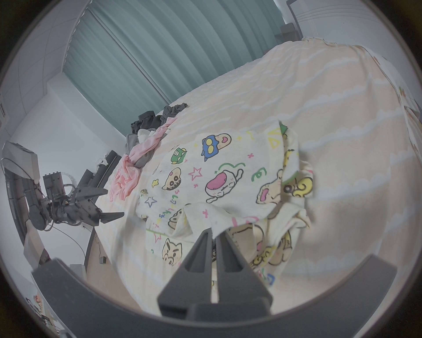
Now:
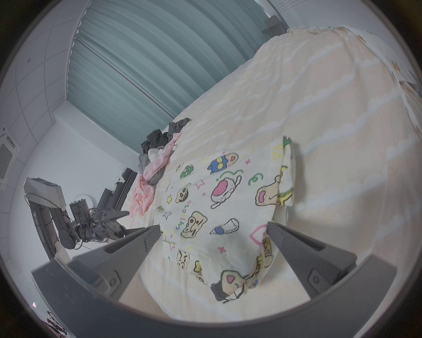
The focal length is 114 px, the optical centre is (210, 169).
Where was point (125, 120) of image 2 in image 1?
[117, 99]
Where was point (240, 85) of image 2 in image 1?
[247, 78]
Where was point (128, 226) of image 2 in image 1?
[105, 210]
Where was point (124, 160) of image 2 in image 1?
[110, 143]
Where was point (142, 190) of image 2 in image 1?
[126, 172]
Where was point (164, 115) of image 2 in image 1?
[161, 101]
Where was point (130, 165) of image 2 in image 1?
[115, 148]
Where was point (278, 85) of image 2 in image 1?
[291, 82]
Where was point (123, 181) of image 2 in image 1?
[106, 163]
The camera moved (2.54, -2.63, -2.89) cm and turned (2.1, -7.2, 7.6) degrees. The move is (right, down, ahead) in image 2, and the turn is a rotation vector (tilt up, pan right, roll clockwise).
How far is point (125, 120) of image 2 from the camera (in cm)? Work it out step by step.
In image 1: (117, 99)
Lens distortion: too large to triangulate
Depth ≈ 170.8 cm
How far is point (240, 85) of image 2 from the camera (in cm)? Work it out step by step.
In image 1: (247, 78)
Lens distortion: too large to triangulate
Depth ≈ 42.4 cm
